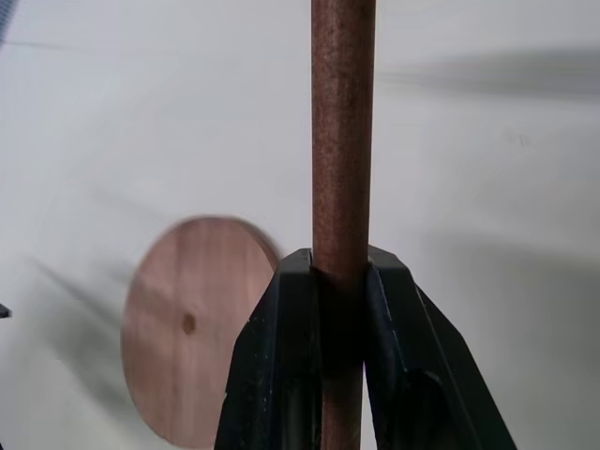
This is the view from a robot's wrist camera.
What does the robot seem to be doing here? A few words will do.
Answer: Holding a wooden rod
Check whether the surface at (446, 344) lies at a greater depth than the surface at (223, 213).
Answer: no
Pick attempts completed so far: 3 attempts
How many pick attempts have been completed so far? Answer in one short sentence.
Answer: So far, 3 pick attempts have been completed.
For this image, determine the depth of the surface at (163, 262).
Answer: 258 millimetres
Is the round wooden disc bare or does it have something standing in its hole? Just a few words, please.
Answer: Bare, with an empty hole
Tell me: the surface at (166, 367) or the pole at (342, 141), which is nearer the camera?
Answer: the pole at (342, 141)
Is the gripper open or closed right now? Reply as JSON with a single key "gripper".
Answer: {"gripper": "closed"}
